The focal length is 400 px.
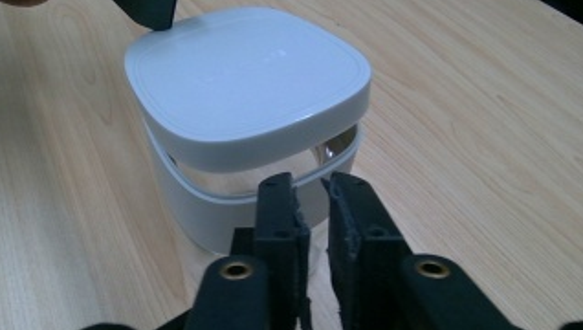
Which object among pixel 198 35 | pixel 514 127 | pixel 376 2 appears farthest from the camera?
pixel 376 2

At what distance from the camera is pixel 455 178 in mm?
281

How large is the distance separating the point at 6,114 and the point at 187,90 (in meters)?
0.209

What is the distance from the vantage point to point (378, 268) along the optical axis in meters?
0.075

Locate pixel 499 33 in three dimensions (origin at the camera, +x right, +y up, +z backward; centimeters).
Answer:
(20.9, 13.2, -41.0)

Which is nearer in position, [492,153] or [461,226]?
[461,226]

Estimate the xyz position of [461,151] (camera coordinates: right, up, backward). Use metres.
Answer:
(0.125, 0.010, -0.298)

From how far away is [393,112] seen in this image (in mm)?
318

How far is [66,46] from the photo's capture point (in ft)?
1.076

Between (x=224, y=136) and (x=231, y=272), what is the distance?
7.0cm

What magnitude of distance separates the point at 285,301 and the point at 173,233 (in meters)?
0.171

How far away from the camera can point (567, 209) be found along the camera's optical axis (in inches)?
10.77

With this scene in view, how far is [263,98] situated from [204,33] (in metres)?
0.045

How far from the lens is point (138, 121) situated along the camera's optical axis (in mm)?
282

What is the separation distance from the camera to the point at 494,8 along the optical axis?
1.453ft

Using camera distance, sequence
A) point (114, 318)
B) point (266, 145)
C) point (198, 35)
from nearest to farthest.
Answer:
point (266, 145)
point (198, 35)
point (114, 318)

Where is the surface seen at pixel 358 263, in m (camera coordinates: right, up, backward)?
(0.013, -0.019, -0.076)

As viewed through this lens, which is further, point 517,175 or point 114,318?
point 517,175

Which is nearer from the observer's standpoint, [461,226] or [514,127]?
[461,226]

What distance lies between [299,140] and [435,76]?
251 millimetres

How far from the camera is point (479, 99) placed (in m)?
0.339

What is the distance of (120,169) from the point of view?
0.835 feet
